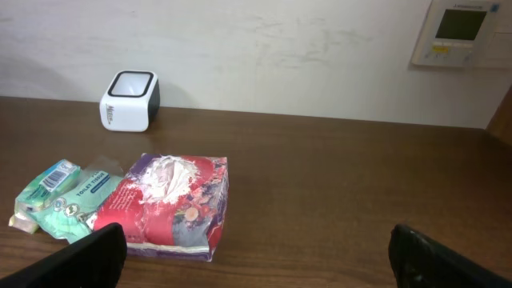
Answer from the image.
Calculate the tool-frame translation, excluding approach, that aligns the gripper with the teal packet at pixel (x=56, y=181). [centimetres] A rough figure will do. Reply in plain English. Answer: The in-plane displacement from the gripper axis to the teal packet at pixel (x=56, y=181) amounts to 23 cm left and 9 cm down.
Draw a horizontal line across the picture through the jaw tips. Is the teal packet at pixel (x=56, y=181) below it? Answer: No.
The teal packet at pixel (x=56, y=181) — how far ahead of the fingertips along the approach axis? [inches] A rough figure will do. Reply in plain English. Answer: The forward distance from the fingertips along the gripper's axis to the teal packet at pixel (x=56, y=181) is 7 in.
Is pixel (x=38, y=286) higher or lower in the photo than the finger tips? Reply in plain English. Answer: Pixel (x=38, y=286) is lower in the photo.
